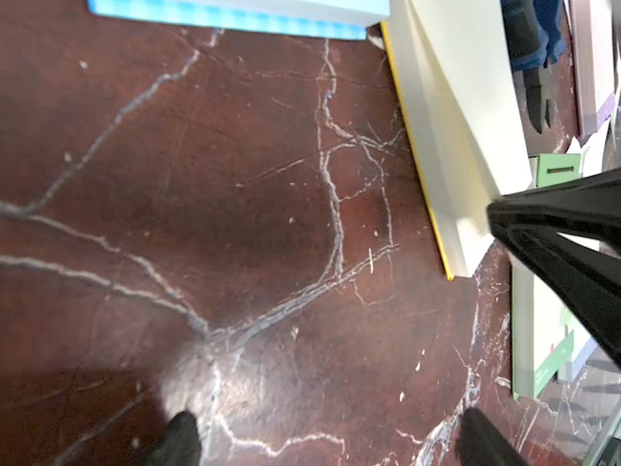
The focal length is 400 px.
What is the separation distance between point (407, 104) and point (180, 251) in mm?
108

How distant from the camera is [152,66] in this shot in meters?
0.095

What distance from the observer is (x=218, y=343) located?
0.113 metres

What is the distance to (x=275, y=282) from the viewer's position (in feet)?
0.410

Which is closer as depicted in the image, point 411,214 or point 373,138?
point 373,138

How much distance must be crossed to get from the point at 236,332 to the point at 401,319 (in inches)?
3.23

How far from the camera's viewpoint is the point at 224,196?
111mm

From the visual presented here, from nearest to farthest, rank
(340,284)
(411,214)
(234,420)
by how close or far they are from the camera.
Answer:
(234,420) → (340,284) → (411,214)

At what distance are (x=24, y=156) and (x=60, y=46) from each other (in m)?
0.022

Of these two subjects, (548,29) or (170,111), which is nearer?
(170,111)

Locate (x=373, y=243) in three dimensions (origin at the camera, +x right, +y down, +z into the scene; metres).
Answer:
(0.025, 0.003, 0.157)

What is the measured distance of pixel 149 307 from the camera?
10.0 centimetres

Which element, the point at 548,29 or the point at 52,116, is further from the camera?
the point at 548,29

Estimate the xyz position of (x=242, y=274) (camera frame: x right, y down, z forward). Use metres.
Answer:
(-0.019, 0.011, 0.117)

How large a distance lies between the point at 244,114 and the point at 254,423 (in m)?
0.084

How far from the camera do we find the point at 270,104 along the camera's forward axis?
0.119 m

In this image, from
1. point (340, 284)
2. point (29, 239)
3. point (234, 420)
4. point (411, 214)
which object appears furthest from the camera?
point (411, 214)

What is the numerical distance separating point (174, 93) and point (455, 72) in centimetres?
12.1

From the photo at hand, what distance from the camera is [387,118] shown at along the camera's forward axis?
0.519 ft

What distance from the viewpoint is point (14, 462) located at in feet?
0.276

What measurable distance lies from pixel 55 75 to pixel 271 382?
0.309 ft

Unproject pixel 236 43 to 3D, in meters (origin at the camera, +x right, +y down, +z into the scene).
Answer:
(-0.021, -0.049, 0.109)

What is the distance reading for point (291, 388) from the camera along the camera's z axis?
0.133 metres
